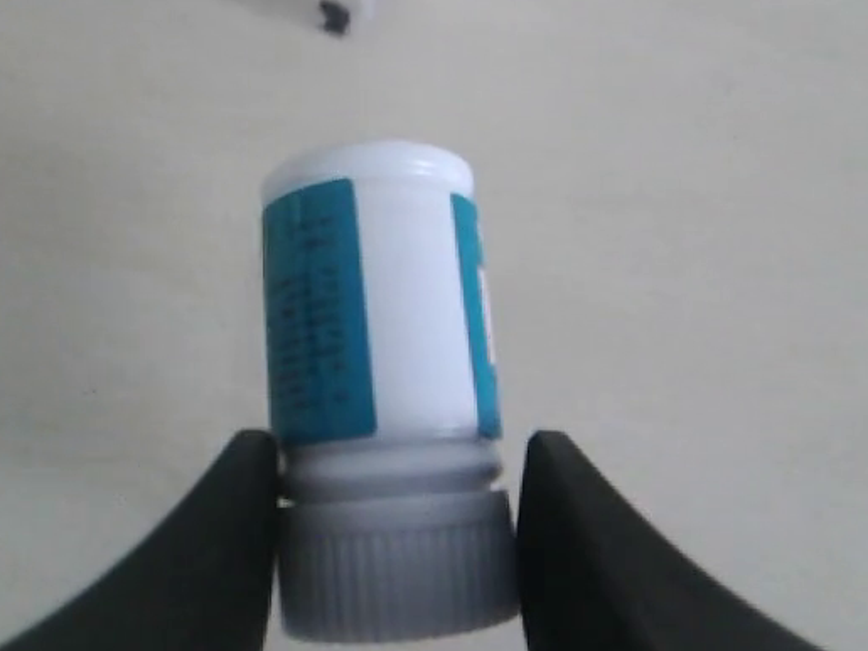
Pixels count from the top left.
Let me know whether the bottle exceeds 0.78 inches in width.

yes

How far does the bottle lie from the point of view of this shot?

3.9 inches

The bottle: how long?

2.5 inches

